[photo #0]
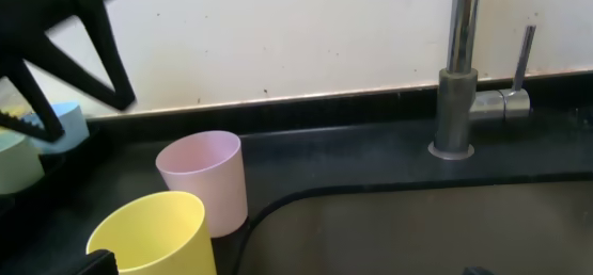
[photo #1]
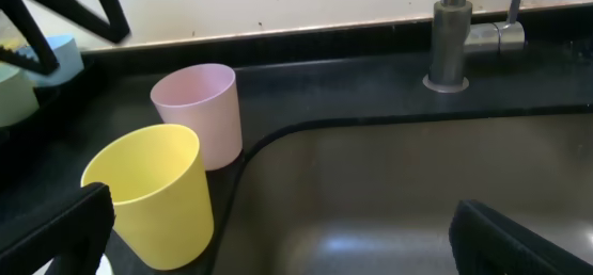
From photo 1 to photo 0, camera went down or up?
Up
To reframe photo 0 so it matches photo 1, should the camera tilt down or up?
Down
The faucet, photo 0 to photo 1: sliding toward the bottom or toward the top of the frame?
Toward the top
